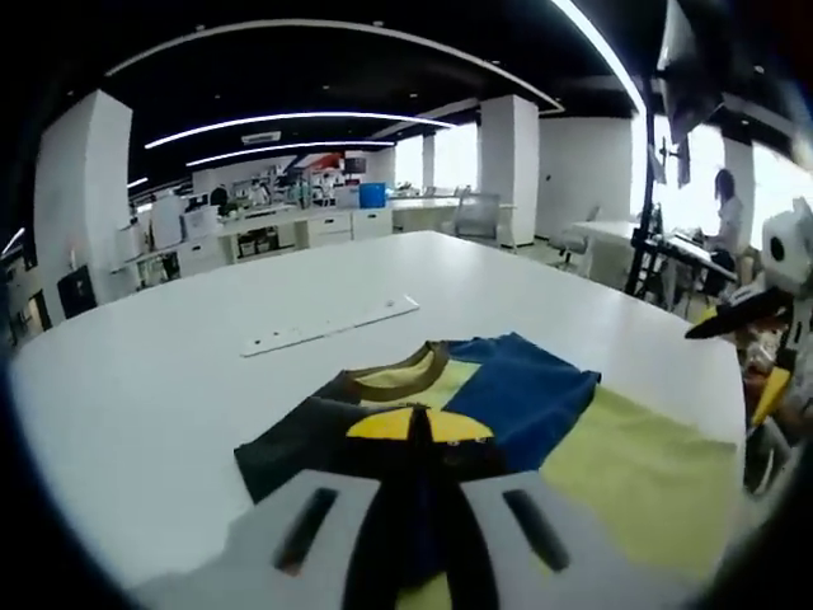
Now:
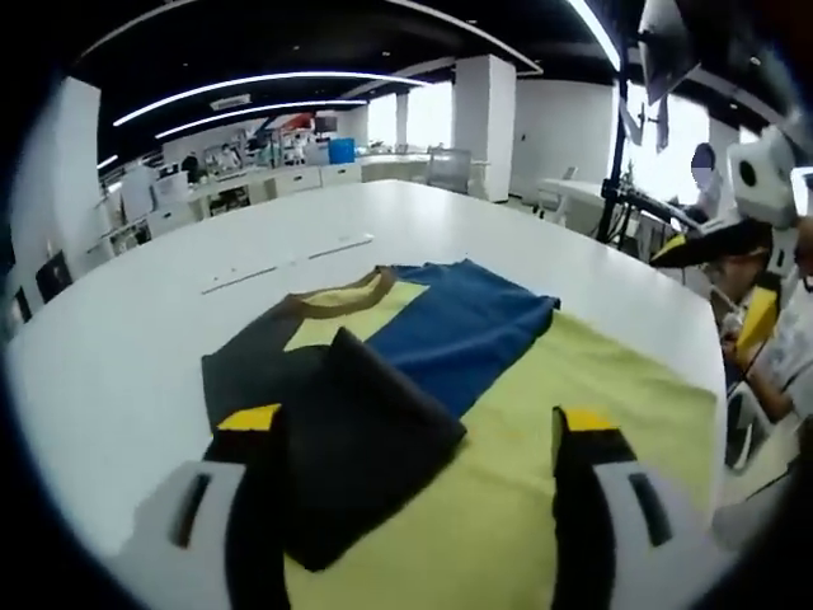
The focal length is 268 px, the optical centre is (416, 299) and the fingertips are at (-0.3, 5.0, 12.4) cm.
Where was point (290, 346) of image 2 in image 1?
[351, 431]
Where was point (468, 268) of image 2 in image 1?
[515, 343]
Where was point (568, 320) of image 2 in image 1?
[608, 394]
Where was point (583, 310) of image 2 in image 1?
[620, 379]
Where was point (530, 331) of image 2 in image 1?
[575, 408]
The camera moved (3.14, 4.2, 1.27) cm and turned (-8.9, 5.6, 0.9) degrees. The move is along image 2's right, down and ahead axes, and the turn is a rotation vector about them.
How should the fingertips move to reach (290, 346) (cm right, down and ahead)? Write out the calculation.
In image 1: (351, 431)
Lens distortion: too large to triangulate
Estimated depth: about 21.7 cm
Right of the camera: about -11.3 cm
Down from the camera: about 4.2 cm
Offset = (right, down, depth) - fingertips = (-11.3, 4.2, 21.7) - (-0.3, 5.0, 12.4) = (-11.0, -0.8, 9.3) cm
Is that point where the fingertips would close? no
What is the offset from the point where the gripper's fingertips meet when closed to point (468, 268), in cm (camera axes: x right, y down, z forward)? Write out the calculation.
In image 1: (515, 343)
Lens distortion: too large to triangulate
Estimated depth: about 33.6 cm
Right of the camera = (x - centre x) * depth / focal length = (468 - 416) * 33.6 / 268 = 6.5 cm
Down from the camera = (y - centre y) * depth / focal length = (268 - 299) * 33.6 / 268 = -3.9 cm
Offset = (right, down, depth) - fingertips = (6.5, -3.9, 33.6) - (-0.3, 5.0, 12.4) = (6.8, -8.9, 21.2) cm
Is that point where the fingertips would close? no
